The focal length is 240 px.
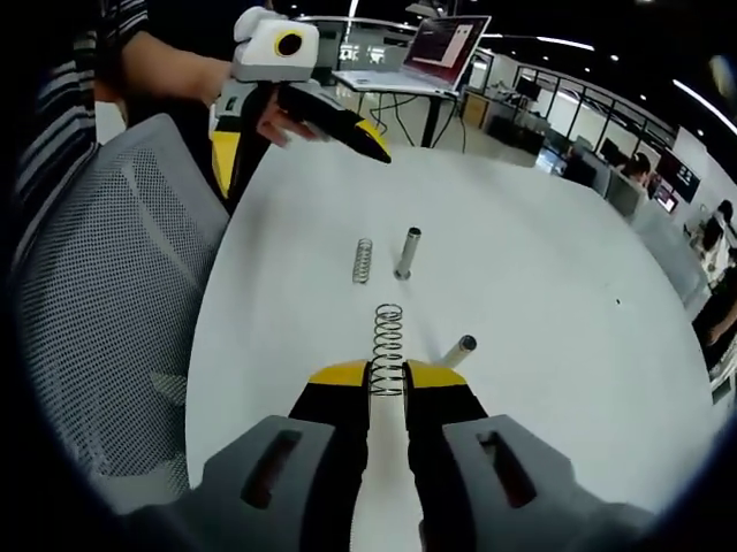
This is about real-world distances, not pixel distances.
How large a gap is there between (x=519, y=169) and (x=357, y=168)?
1.776 ft

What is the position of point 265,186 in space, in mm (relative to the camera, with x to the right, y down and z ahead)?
(-184, -128, 351)

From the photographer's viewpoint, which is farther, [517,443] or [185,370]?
[185,370]

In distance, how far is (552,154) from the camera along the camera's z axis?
3485mm

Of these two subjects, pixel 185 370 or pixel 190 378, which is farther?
pixel 185 370

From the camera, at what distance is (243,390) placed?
14.5 cm

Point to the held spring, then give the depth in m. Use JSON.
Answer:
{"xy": [388, 335], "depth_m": 0.203}

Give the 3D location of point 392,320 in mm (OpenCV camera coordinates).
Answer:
(12, 49, 214)

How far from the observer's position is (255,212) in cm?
30.0

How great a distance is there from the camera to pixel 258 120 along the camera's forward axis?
0.188 m

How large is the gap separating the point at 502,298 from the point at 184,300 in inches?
13.71

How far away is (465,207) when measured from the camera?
0.396 metres

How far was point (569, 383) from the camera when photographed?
0.584 ft

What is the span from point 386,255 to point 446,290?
7.7 cm

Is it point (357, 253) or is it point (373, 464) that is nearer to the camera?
point (373, 464)

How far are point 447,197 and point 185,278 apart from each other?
411 mm

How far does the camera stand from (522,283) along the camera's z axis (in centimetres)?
27.9

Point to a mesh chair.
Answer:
(104, 299)

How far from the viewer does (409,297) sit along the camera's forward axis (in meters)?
0.237
